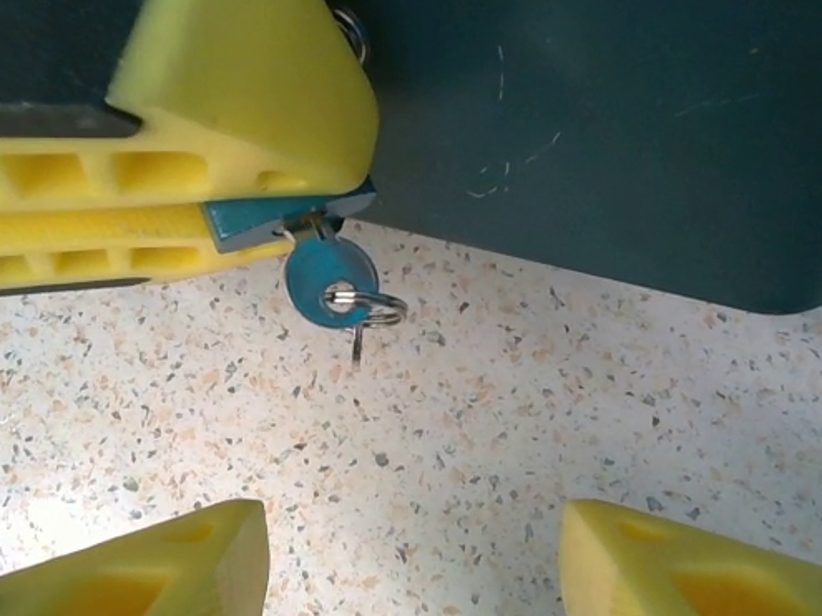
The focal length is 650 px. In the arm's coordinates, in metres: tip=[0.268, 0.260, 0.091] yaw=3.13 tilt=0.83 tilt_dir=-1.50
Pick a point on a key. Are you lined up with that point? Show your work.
Key: at (321, 281)
Spot straight below the gripper: (437, 535)
Gap right in the picture ~ -0.010 m
Gap up in the picture ~ 0.033 m
Picture right, in the arm's axes = (cos(yaw), sin(yaw)) = (cos(3.13), sin(3.13)) = (-1.000, 0.012)
Picture up, in the arm's axes = (-sin(yaw), cos(yaw)) = (-0.012, -1.000)
Move = gap right * picture right + gap up * picture up = -0.010 * (-1.000, 0.012) + 0.033 * (-0.012, -1.000) = (0.010, -0.033) m
Target = tip + move = (0.268, 0.260) + (0.010, -0.033) = (0.278, 0.227) m
Length of the move = sqrt(0.010**2 + (-0.033)**2) = 0.034 m
Lined up (within 0.02 m)? 0.034 >= 0.02, so no
